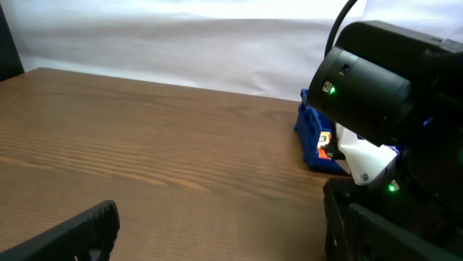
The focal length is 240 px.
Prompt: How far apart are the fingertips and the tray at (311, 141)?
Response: 321 millimeters.

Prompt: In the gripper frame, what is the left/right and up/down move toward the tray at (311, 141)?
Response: 122 millimeters to the right, 114 millimeters down.

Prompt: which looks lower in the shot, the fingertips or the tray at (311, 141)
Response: The fingertips.

